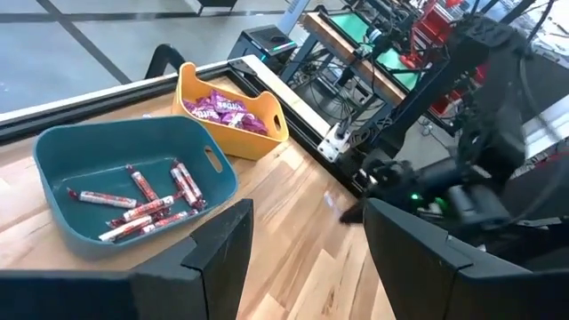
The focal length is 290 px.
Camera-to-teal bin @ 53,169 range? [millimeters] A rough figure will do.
330 mm
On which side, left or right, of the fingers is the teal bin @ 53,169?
left
